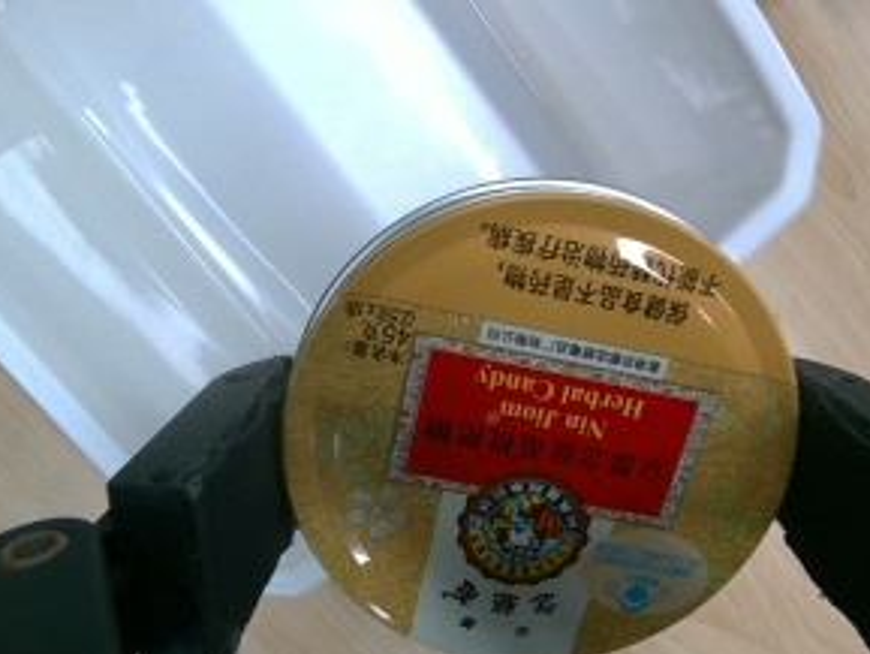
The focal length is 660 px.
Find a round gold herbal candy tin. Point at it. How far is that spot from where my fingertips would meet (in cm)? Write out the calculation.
Where the fingertips would meet: at (529, 399), depth ≈ 11.2 cm
Round gold herbal candy tin: at (543, 408), depth ≈ 7.4 cm
Forward = object depth - fingertip depth = 7.4 - 11.2 = -3.8 cm
Right of the fingertips ≈ -0.1 cm
Down from the fingertips ≈ -0.1 cm
Distance = √(forward² + right² + down²) = √((-3.8)² + (-0.1)² + (-0.1)²) = 3.8 cm
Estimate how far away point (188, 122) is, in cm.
25.6
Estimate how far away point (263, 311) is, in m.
0.268
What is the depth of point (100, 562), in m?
0.061
